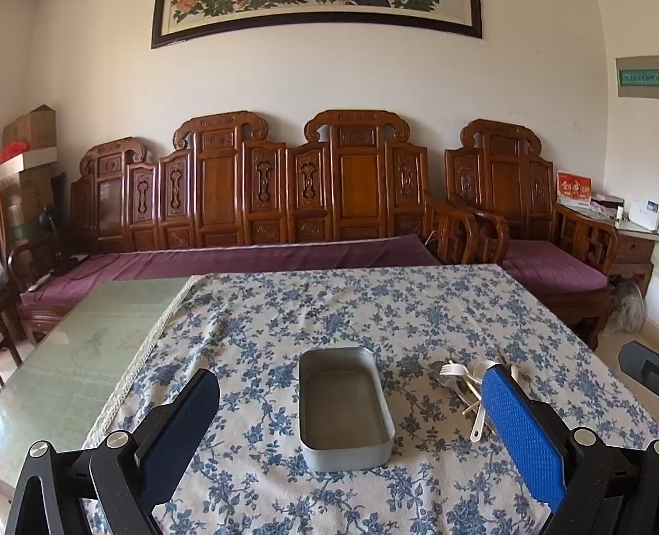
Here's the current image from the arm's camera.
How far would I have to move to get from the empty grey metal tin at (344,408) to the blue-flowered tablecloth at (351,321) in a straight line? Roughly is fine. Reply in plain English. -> Estimated: 0.3m.
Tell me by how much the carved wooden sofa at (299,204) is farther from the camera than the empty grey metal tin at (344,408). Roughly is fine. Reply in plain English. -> It's 1.1m farther away.
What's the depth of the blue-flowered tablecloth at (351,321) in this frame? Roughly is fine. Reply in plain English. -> The camera is 0.7m from the blue-flowered tablecloth at (351,321).
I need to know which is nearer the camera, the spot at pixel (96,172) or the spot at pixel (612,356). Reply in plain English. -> The spot at pixel (612,356), it seems.
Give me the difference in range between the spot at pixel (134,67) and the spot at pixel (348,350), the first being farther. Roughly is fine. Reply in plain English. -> Depth difference is 0.8m.
